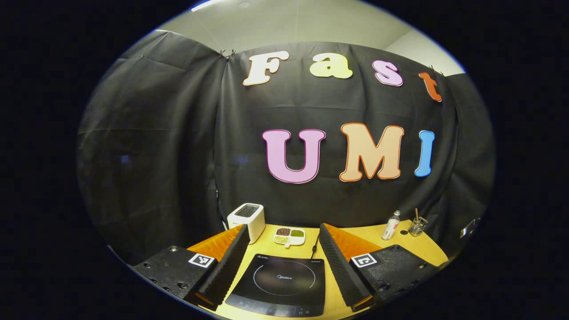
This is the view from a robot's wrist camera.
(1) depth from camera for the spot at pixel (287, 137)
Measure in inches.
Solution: Around 27.4 inches
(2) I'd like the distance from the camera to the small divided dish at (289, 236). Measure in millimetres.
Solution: Around 632 millimetres
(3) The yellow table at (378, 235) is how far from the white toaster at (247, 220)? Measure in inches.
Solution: Around 27.5 inches
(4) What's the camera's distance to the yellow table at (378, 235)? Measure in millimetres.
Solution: Around 553 millimetres
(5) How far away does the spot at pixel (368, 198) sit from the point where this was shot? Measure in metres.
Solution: Around 0.627 metres
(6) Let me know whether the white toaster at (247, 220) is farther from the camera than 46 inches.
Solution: No
